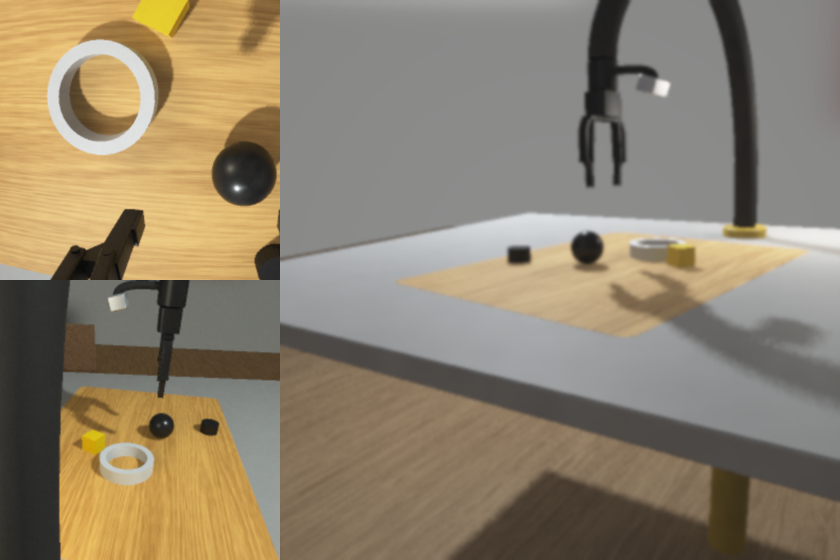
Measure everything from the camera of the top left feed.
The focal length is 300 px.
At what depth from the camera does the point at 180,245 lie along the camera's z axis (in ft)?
0.998

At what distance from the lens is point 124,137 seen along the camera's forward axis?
0.258m

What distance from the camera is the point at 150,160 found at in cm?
28.5

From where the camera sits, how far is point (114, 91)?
275 millimetres

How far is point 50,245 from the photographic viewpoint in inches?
13.36

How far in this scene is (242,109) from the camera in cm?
25.5

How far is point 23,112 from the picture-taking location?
0.983ft

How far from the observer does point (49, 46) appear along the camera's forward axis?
0.907ft
